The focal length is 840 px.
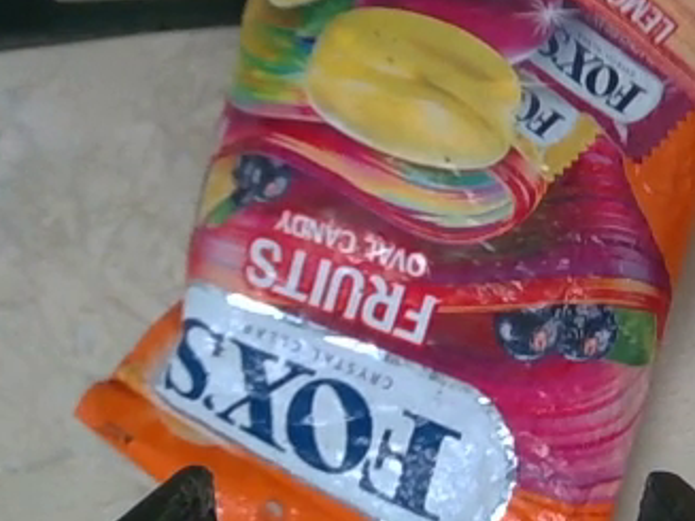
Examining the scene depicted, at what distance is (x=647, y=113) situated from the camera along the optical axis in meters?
0.157

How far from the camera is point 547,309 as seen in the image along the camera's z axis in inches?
6.41

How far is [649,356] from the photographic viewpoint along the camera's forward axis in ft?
0.522

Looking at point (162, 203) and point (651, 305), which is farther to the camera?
point (162, 203)

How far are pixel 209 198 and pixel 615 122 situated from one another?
0.099m

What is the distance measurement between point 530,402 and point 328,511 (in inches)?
2.10

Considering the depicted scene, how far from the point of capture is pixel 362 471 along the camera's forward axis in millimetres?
178

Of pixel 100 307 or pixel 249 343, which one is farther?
pixel 100 307

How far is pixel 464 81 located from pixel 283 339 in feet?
0.225

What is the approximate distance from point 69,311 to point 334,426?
12.1 cm

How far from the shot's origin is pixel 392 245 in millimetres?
176

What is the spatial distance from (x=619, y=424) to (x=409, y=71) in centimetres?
8.4

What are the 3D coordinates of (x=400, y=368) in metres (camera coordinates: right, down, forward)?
(0.011, 0.022, 0.175)

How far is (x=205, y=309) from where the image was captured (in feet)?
0.653

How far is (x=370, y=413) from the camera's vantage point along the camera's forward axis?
0.583 ft

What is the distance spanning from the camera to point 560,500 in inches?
6.35

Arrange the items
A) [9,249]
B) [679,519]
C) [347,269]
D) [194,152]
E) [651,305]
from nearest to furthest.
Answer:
[679,519], [651,305], [347,269], [194,152], [9,249]

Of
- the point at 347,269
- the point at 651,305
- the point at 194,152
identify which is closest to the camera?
the point at 651,305

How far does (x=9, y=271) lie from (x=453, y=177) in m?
0.177

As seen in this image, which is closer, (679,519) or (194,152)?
(679,519)

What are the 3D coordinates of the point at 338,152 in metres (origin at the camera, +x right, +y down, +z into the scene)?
(-0.002, -0.024, 0.183)

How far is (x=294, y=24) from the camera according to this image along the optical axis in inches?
7.74

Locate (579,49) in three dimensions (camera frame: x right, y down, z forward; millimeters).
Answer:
(46, -42, 162)
